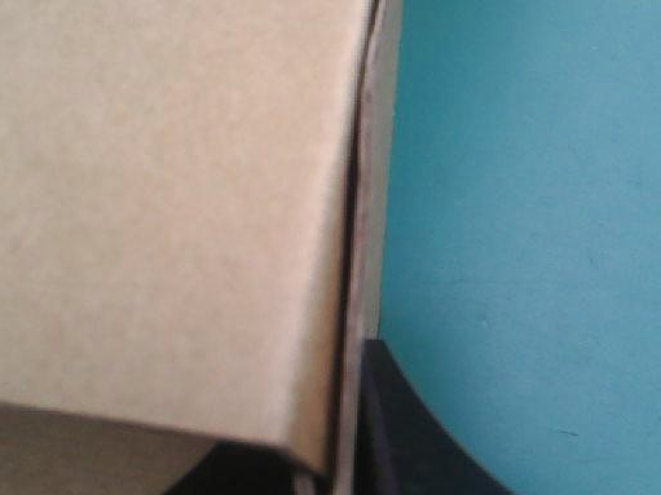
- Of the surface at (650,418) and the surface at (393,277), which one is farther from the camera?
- the surface at (393,277)
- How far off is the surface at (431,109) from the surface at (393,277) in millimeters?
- 81 millimeters
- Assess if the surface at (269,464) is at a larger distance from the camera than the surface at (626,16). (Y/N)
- N
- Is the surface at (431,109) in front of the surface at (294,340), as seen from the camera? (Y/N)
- N
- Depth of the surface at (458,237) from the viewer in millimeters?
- 263 millimeters
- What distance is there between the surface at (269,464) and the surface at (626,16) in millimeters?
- 276 millimeters
